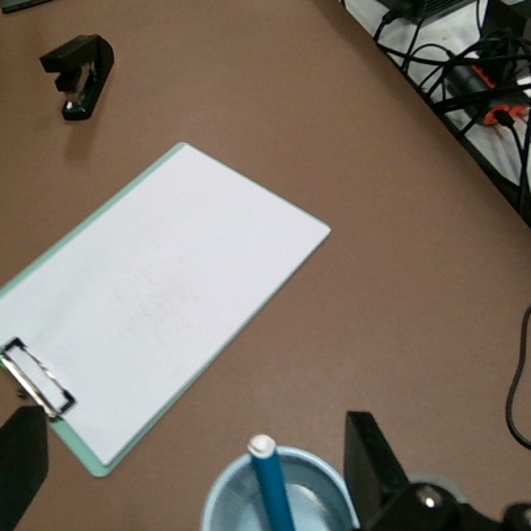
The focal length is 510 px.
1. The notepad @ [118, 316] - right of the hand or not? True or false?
false
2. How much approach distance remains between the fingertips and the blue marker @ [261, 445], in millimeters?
114 millimeters
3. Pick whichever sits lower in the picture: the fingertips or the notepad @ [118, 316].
the fingertips
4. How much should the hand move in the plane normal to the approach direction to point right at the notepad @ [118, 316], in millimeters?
95 millimeters left and 52 millimeters down
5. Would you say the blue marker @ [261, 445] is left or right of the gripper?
right
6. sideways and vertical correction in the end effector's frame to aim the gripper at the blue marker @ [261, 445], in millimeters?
27 millimeters right and 72 millimeters down
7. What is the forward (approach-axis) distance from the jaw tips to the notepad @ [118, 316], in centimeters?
31.3 centimeters
